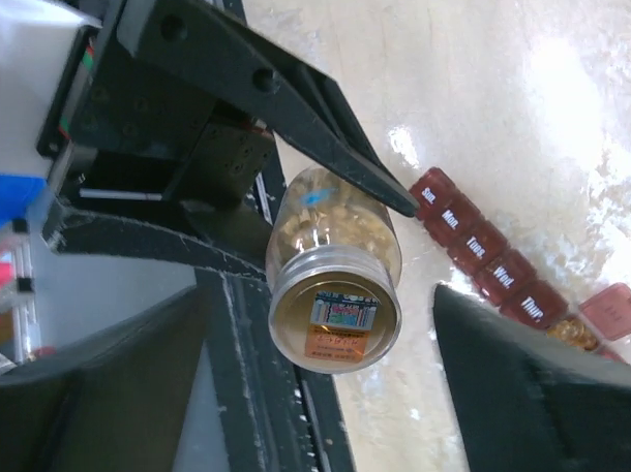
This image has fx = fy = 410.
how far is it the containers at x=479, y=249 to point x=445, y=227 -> 3.1 cm
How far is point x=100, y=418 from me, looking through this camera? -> 7.7 cm
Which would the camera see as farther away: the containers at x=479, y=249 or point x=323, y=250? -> The containers at x=479, y=249
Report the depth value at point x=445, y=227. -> 31.2 cm
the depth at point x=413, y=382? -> 33.8 cm
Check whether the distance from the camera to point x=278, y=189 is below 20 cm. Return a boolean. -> False
